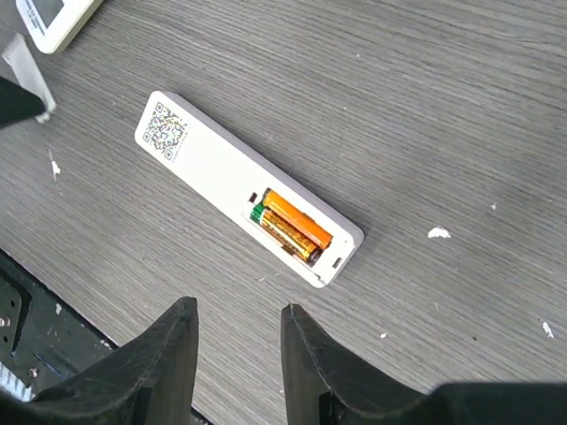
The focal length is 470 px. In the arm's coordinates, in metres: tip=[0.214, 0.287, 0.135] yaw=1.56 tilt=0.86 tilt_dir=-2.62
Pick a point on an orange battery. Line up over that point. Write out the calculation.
Orange battery: at (277, 204)
Going straight down, the gripper lands at: (345, 263)
Offset right in the image: about -0.037 m
Offset up in the image: about 0.029 m
Image right, in the arm's axes = (cos(yaw), sin(yaw)) = (cos(1.56), sin(1.56)) = (0.011, 1.000)
Image up, in the arm's axes = (-sin(yaw), cos(yaw)) = (-1.000, 0.011)
Move = offset right * image right + offset up * image up = -0.037 * (0.011, 1.000) + 0.029 * (-1.000, 0.011) = (-0.029, -0.037) m
Goal = tip + move = (0.214, 0.287) + (-0.029, -0.037) = (0.185, 0.250) m
Distance to move = sqrt((-0.029)^2 + (-0.037)^2) = 0.047 m
Lined up before moving (within 0.02 m)? 0.047 >= 0.02, so no
